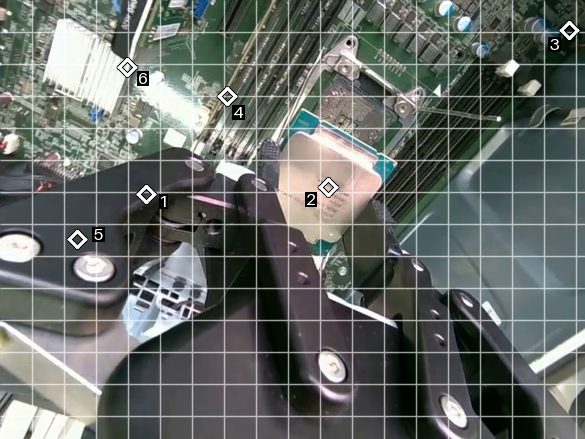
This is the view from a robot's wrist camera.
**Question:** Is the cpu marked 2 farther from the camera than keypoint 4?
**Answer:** no

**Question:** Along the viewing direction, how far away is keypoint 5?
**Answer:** 6.4cm

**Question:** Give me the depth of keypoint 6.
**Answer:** 22.1cm

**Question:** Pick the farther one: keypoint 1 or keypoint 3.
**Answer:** keypoint 3

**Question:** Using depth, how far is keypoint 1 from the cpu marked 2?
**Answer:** 8.0cm

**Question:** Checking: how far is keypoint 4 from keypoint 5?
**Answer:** 19.2cm

